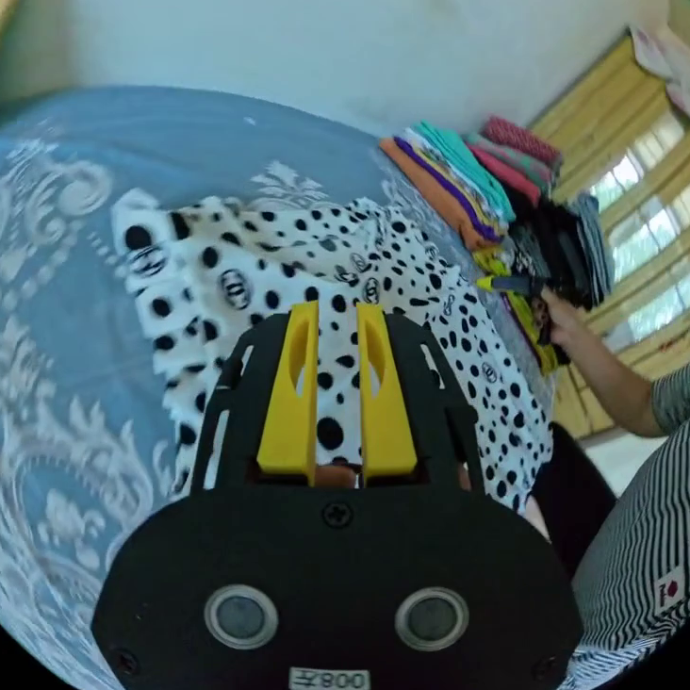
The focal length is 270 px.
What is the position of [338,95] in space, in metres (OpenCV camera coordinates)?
(-0.013, -0.744, 0.570)

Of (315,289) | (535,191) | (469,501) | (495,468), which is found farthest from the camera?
(535,191)

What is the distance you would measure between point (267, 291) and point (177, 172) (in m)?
0.242

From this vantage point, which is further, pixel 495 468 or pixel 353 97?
pixel 353 97

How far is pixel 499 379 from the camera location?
486 mm

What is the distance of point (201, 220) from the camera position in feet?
0.804

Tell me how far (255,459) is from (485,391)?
1.608 feet

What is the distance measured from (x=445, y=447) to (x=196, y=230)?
0.289 metres

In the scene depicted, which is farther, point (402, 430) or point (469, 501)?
point (402, 430)

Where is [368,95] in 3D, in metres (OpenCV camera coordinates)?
(0.082, -0.796, 0.609)

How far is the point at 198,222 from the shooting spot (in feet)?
0.790

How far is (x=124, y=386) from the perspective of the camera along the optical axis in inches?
7.16

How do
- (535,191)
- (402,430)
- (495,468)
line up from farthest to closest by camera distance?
(535,191)
(495,468)
(402,430)

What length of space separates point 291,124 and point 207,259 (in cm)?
51.0

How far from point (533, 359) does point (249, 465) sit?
0.844 m

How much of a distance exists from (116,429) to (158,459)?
0.045 meters

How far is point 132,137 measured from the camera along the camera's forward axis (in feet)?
0.804

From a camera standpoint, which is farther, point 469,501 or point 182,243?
point 182,243

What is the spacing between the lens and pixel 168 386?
0.194 m

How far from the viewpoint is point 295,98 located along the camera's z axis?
1.708ft

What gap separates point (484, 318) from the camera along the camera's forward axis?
0.535m

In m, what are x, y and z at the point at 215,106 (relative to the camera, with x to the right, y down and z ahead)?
(-0.275, -0.494, 0.368)

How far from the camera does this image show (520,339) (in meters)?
0.672
